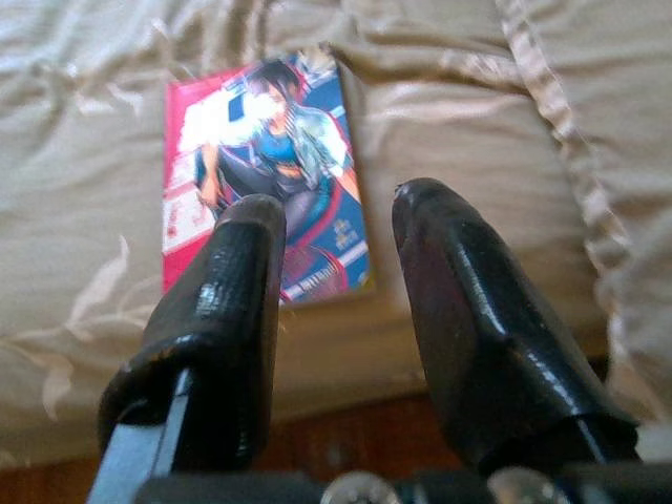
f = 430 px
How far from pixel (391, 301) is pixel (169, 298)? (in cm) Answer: 22.0 cm
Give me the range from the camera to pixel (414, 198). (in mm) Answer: 90 mm
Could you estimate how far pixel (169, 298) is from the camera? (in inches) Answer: 2.8 in
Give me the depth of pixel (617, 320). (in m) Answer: 0.220 m
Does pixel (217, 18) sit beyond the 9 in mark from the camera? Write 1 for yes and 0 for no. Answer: 1
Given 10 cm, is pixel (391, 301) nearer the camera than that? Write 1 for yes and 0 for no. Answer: 0
